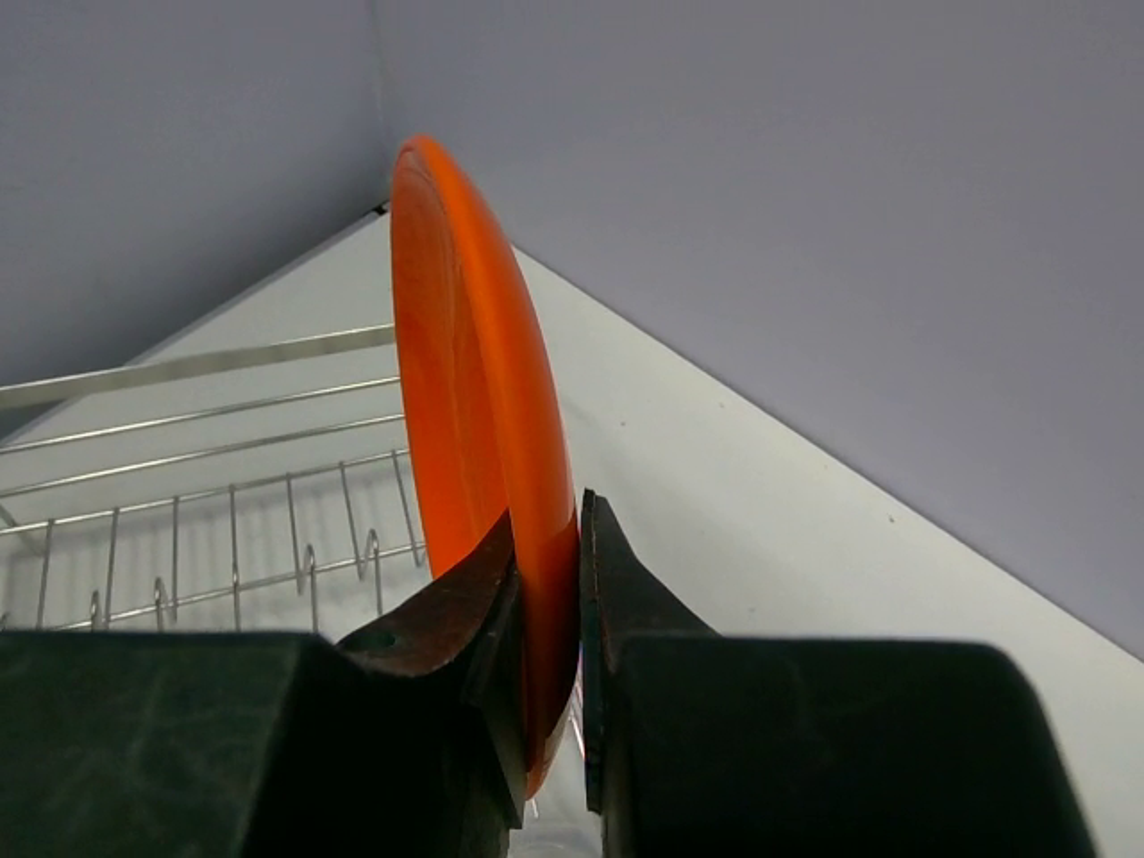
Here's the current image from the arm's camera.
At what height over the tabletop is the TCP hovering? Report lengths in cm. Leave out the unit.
25.1
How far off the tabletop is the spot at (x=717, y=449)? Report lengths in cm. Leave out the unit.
0.0
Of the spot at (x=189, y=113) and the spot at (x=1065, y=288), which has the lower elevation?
spot at (x=189, y=113)
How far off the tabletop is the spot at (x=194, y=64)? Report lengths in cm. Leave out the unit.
13.7
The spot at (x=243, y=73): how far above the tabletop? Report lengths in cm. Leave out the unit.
12.0
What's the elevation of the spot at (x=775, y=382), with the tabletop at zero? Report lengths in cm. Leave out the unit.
2.7
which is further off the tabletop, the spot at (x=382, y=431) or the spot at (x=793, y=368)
spot at (x=793, y=368)
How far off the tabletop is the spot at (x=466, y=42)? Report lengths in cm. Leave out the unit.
14.1
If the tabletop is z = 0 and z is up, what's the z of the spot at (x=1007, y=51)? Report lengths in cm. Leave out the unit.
25.7
